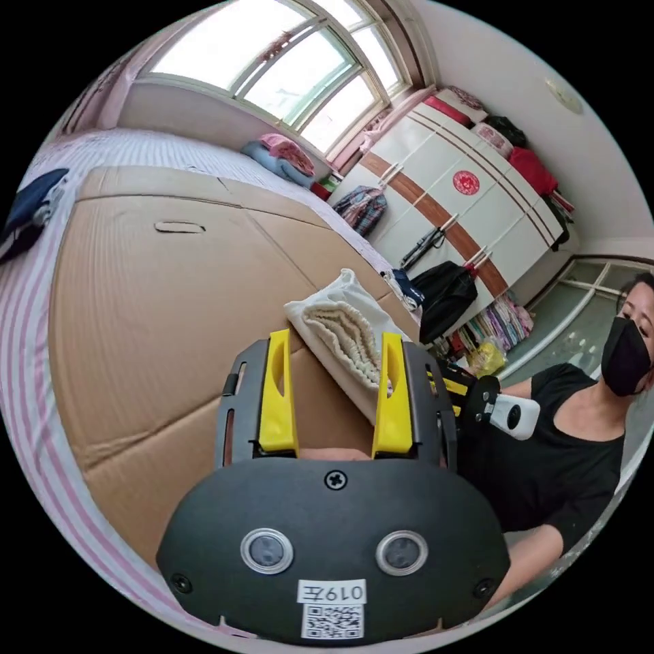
(1) Which one is farther, camera-wise: the spot at (422, 214) or the spot at (250, 330)?
Solution: The spot at (422, 214).
(2) depth of the spot at (428, 240)
Round it.
Solution: 2.5 m.
(3) Which one is deeper in the image, the spot at (456, 214) or the spot at (384, 197)?
Solution: The spot at (384, 197).
(4) i need the depth for the spot at (458, 184)
Round it.
Solution: 2.1 m.
(5) If you stretched a string from the spot at (250, 330) straight to the spot at (458, 184), how long would it be? Round it.
Solution: 3.7 m.
(6) how far is the spot at (422, 214) from the spot at (452, 230) in real life
Round it.
Solution: 0.5 m.
(7) How far away from the viewer does the spot at (452, 230) sit? Round it.
Solution: 2.4 m.
(8) Determine the distance from the spot at (428, 240) to the spot at (384, 197). Round it.
Solution: 1.0 m.
